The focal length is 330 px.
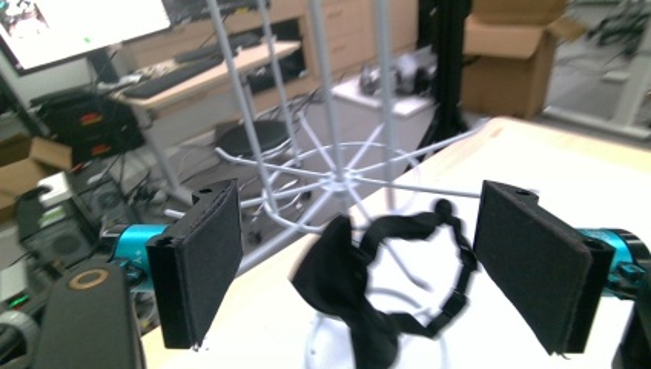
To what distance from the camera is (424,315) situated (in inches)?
13.61

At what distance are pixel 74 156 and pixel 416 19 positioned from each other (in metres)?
3.284

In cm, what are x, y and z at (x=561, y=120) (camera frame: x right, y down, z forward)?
(142.9, -37.8, 198.6)

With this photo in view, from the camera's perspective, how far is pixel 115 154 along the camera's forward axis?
247.8 cm

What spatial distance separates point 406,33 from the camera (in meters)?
3.404

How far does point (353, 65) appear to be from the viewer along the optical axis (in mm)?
3230

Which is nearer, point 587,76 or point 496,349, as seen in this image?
point 496,349

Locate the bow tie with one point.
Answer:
[346,283]

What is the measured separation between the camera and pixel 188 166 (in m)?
2.158

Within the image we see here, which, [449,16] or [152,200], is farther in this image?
[152,200]

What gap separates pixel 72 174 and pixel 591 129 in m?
2.664

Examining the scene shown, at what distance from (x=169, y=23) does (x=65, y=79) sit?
1420mm

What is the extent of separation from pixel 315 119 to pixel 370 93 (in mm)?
574

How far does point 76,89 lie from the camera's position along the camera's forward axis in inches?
90.69

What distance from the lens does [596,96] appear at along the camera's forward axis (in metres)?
2.167

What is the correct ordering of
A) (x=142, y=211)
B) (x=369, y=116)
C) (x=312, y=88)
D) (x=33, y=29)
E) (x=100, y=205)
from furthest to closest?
(x=312, y=88) → (x=369, y=116) → (x=142, y=211) → (x=100, y=205) → (x=33, y=29)

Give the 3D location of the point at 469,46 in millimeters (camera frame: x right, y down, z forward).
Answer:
(853, -803, 1945)

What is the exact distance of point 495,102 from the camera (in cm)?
206.9
